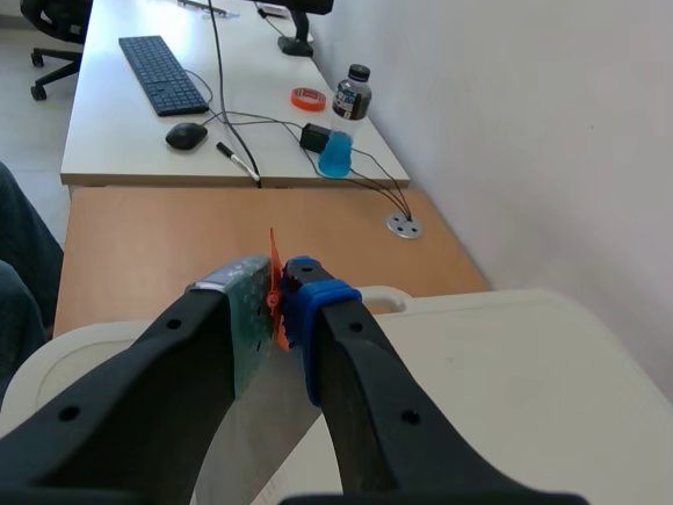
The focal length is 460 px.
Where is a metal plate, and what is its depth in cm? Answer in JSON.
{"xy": [404, 228], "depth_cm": 88.6}
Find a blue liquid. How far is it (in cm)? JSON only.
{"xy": [334, 161], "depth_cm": 93.7}
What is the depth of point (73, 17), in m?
2.000
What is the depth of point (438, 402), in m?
0.363
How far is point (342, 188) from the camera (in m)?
0.945
